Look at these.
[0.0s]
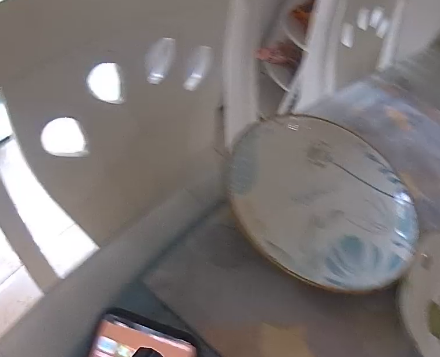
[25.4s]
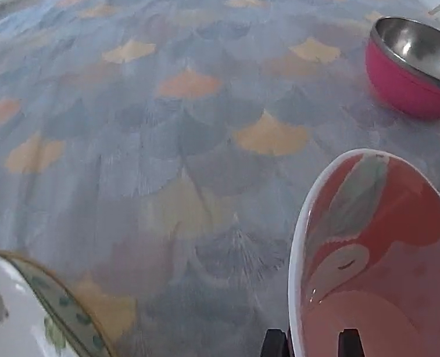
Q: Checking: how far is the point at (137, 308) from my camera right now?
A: 19.0 centimeters
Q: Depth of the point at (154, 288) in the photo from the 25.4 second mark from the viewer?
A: 19.7 centimeters
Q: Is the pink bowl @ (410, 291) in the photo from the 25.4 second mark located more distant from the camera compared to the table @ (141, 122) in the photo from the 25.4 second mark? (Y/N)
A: N
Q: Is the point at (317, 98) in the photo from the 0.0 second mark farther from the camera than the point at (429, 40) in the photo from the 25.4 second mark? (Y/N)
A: Y
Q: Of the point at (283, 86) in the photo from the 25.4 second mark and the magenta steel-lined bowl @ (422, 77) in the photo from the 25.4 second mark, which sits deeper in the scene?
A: the point at (283, 86) in the photo from the 25.4 second mark
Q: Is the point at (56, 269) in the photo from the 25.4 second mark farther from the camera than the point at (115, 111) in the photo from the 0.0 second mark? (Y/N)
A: N
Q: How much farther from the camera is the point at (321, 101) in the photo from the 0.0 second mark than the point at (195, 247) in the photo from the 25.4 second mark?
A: 25.4 centimeters
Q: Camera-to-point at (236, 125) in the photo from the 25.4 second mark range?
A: 27.8 centimeters
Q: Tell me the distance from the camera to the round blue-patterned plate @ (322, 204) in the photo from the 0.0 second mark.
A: 34.4 centimeters
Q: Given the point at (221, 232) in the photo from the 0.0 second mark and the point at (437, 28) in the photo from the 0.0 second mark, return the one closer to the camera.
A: the point at (221, 232) in the photo from the 0.0 second mark
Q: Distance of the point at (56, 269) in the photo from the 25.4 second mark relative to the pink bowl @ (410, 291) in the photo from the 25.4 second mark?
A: 20.8 centimeters
